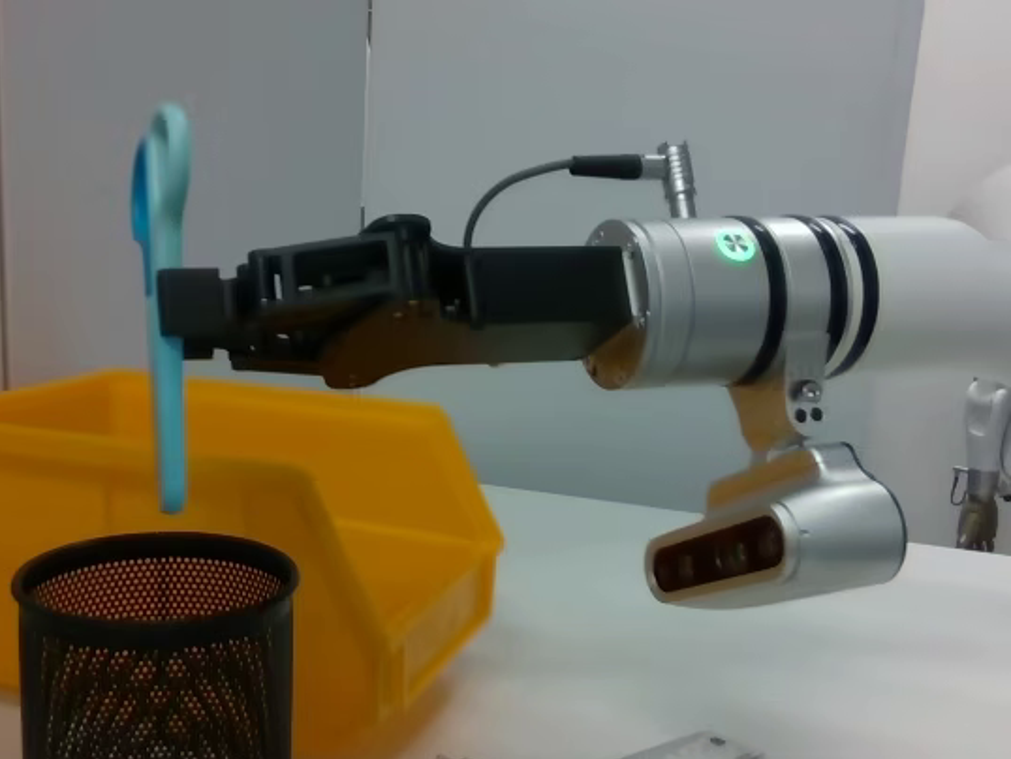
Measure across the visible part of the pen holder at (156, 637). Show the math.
True size: about 7.5 cm
Opposite edges: (23, 717), (290, 717)
Apparent size = 290 - 23 = 267 px
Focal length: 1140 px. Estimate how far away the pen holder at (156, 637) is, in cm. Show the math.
Distance = focal length * true size / apparent size = 1140 * 7.5 / 267 = 32.0 cm
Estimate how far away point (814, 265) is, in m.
0.37
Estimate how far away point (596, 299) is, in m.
0.35
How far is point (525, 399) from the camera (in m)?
0.92
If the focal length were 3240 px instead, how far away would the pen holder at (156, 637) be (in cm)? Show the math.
Distance = focal length * true size / apparent size = 3240 * 7.5 / 267 = 91.0 cm
